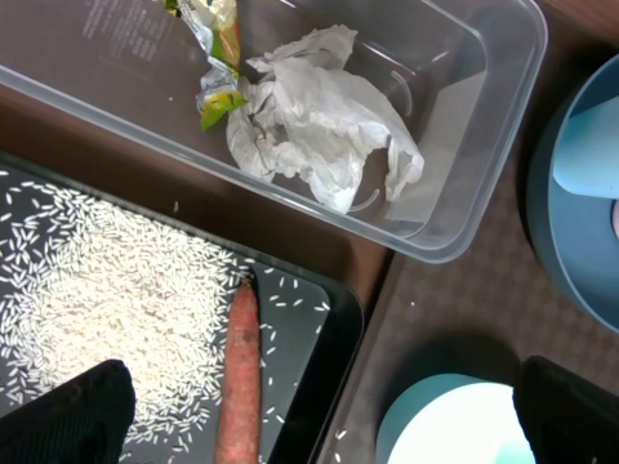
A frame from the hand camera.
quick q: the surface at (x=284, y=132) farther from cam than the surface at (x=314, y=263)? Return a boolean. false
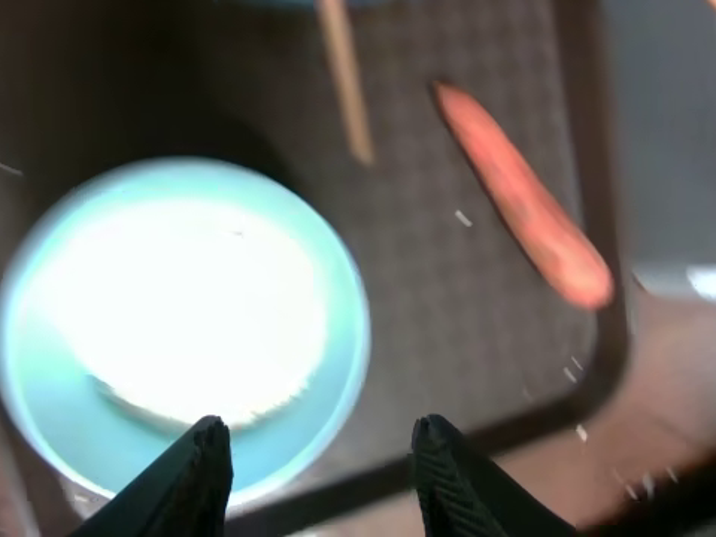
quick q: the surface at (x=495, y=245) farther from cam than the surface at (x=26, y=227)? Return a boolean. true
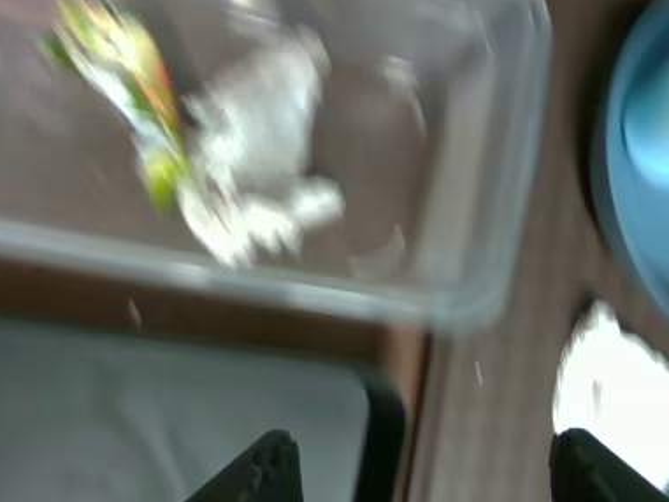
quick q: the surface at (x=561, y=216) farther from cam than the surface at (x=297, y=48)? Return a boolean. true
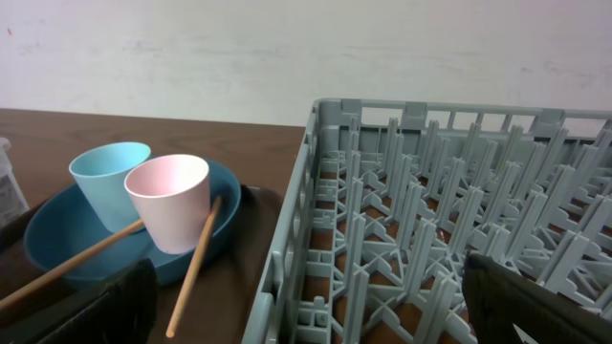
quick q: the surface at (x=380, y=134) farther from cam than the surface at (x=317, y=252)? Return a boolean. true
